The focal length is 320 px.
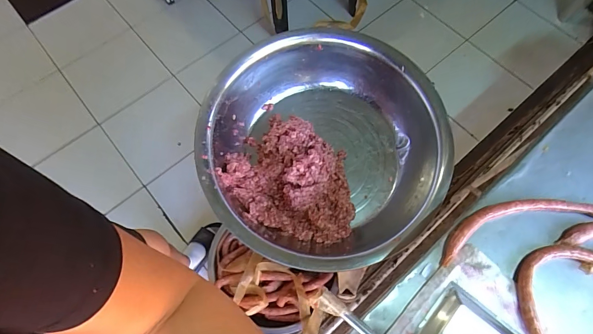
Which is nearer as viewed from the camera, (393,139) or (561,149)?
(561,149)

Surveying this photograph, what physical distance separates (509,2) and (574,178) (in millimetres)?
1382

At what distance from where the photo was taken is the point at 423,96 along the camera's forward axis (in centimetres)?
81.8

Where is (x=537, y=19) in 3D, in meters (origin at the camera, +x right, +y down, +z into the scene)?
(1.130, -0.690, 1.474)

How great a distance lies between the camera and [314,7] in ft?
5.449

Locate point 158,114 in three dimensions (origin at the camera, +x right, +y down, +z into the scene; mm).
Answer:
(-629, -239, 1539)

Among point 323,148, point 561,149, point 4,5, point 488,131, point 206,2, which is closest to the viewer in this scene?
point 561,149

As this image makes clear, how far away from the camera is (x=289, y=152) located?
2.762 ft

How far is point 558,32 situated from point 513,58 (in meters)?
0.222

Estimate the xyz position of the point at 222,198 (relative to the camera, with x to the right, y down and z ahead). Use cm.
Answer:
(-16.3, 7.0, 72.6)

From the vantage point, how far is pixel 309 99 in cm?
94.8

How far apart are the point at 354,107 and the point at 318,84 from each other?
0.123m

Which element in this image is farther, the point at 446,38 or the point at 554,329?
the point at 446,38

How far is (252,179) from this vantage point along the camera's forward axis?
0.817m

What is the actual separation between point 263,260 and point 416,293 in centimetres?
60.3

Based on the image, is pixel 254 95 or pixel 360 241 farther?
pixel 254 95

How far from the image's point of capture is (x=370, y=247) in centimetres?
71.4

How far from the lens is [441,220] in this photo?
104.8cm

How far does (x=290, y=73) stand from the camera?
907 millimetres

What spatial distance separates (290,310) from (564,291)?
74.3 centimetres

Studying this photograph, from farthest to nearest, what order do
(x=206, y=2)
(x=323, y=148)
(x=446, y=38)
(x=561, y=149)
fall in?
(x=206, y=2)
(x=446, y=38)
(x=323, y=148)
(x=561, y=149)

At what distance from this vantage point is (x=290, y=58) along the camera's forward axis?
880 mm

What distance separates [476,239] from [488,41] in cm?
130.3
